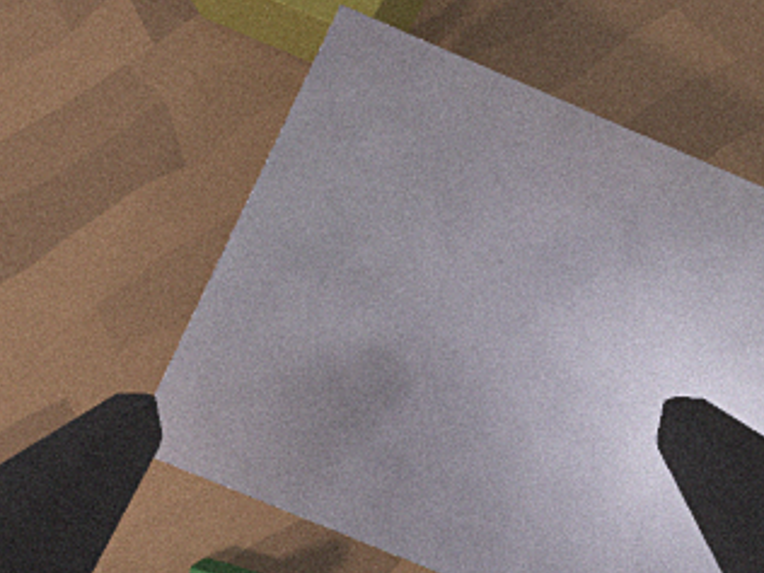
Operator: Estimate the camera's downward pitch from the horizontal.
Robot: 77°
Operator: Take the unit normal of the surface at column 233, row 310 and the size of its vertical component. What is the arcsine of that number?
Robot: 80°
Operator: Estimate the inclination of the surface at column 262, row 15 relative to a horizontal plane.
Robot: 90°
